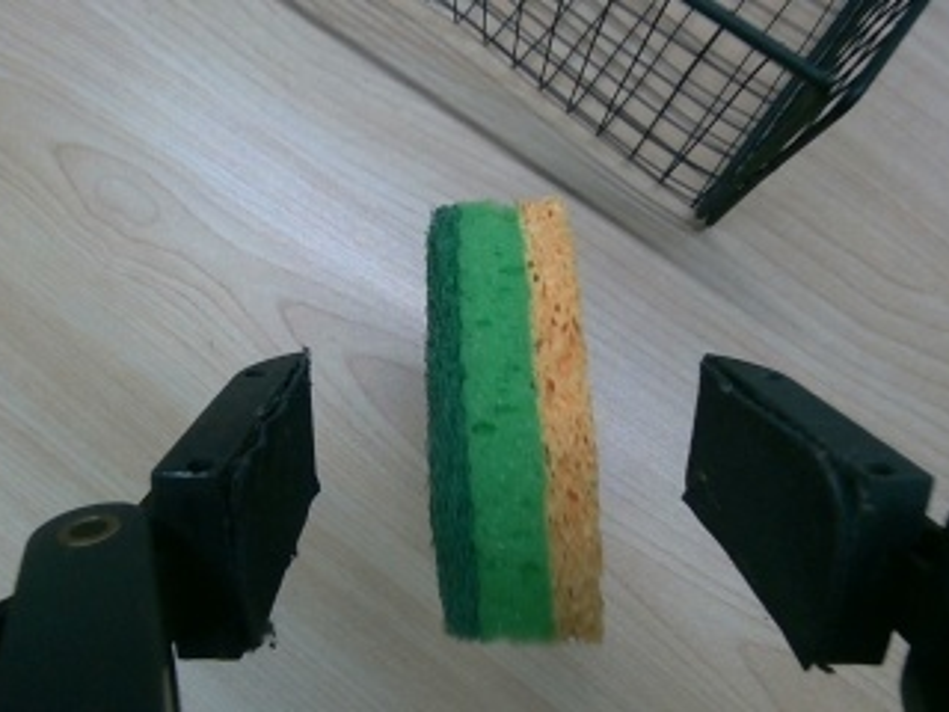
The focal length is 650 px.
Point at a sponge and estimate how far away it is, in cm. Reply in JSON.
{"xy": [514, 529], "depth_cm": 10.5}
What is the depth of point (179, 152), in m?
0.223
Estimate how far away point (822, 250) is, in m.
0.216
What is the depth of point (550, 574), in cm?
10.6
